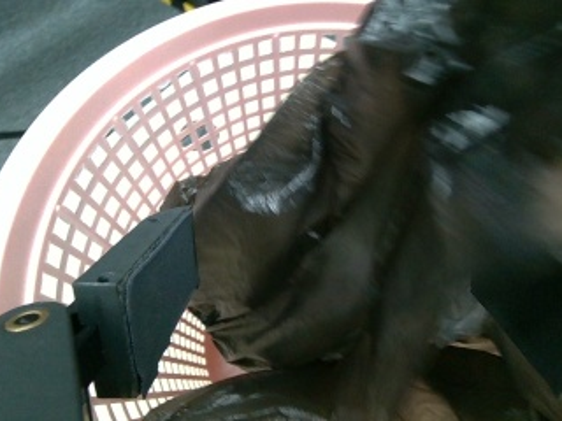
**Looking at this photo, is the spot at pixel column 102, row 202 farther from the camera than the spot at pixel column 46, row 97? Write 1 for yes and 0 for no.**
0

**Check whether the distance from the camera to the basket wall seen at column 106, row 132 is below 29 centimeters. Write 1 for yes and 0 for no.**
1

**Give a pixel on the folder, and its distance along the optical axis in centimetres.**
Folder not visible.

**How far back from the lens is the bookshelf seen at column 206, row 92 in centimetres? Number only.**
No bookshelf visible.

